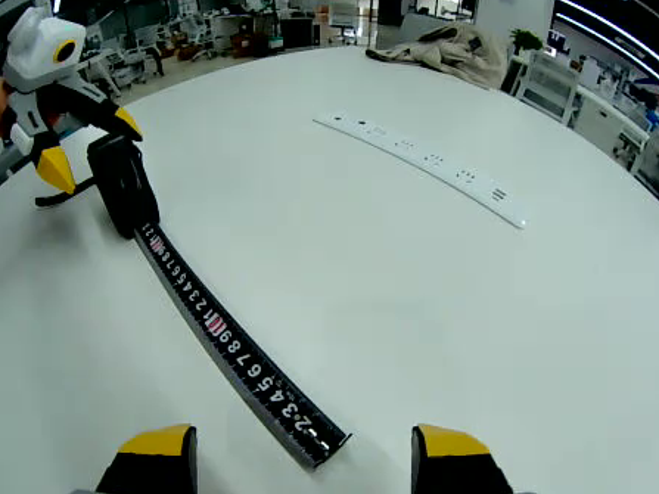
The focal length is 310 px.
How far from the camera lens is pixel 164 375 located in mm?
160

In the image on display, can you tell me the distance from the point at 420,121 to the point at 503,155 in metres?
0.13

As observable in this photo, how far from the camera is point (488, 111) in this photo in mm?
526

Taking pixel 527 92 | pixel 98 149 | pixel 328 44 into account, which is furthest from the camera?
pixel 328 44

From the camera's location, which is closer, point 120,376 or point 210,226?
point 120,376

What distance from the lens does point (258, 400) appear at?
0.14 metres

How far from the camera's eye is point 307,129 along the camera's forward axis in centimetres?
38.5

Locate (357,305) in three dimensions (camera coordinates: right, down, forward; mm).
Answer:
(19, 39, 204)

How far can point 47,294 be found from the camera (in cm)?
19.4

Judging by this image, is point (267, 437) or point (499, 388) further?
point (499, 388)

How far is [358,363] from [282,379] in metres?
0.05

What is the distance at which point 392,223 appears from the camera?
10.31 inches

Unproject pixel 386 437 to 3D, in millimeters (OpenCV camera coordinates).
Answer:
(33, 102, 145)

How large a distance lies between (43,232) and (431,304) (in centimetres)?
41.1

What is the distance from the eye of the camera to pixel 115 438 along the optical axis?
12.6 centimetres

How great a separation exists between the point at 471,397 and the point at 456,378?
0.02 metres

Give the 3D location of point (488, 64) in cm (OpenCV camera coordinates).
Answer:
(45.8, -53.4, 69.7)

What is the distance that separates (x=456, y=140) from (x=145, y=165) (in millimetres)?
410

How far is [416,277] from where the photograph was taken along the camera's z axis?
223 mm

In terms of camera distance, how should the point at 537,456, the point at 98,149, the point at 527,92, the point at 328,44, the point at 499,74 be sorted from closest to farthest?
the point at 537,456 → the point at 98,149 → the point at 499,74 → the point at 527,92 → the point at 328,44

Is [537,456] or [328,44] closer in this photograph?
[537,456]

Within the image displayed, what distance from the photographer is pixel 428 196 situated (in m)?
0.29

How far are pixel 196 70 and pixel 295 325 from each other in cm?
447.1
